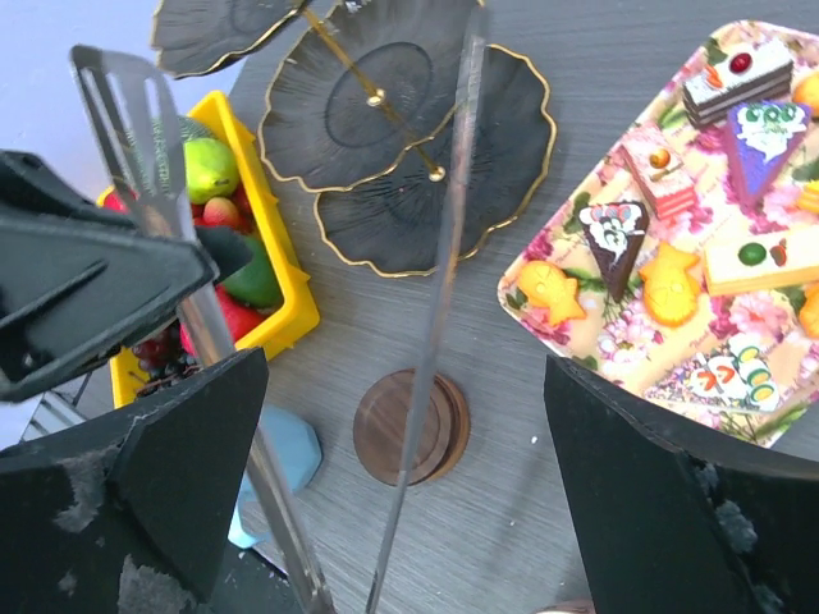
[request] A vertical line starts at the photo's centre and slides sideways. To cross the flowered tray near x=658, y=361 before reaching a side edge, which way should it slide, left or right?
[reply] right
[request] If you had to point to where the flowered tray near x=658, y=361 is, would you point right or left of centre?
[reply] right
